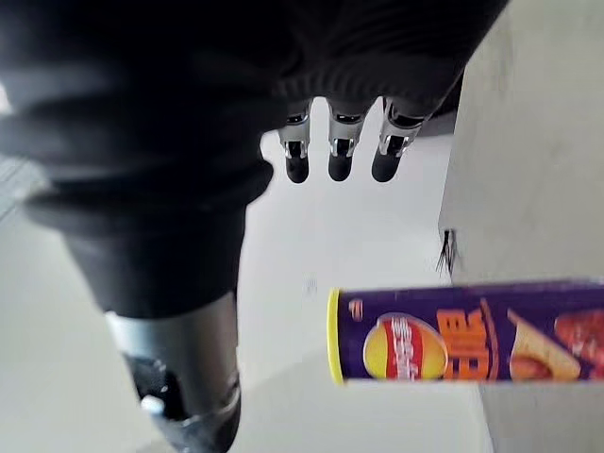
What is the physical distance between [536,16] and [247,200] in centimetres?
44.0

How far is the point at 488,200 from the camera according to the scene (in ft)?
1.62

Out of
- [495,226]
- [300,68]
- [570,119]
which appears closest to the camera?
[300,68]

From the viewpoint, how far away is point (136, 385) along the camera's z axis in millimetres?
76

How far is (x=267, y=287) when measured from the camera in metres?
0.79

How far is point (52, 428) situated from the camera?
2.338ft

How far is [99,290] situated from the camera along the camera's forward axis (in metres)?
0.06

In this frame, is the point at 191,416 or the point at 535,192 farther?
the point at 535,192

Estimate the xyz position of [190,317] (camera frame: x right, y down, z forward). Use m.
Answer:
(-0.024, 0.019, 0.066)

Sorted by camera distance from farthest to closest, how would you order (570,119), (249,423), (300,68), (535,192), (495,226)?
(249,423) → (495,226) → (535,192) → (570,119) → (300,68)

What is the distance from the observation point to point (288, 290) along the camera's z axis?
776 mm

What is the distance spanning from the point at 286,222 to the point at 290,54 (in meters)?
0.83

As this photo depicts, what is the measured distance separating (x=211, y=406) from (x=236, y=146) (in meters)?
0.07

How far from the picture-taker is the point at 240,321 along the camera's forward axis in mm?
759

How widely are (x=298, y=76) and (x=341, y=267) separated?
738 mm

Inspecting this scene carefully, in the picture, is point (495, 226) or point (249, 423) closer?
point (495, 226)

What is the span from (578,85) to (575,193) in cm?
9.6

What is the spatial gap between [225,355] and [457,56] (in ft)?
0.31

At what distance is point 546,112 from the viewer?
307 mm

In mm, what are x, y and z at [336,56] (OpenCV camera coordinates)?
(9, -39, 62)

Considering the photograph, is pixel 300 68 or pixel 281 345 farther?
pixel 281 345

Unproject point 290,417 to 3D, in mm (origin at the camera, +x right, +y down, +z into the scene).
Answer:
(-8, 394, 622)

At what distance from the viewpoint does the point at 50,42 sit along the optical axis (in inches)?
1.53
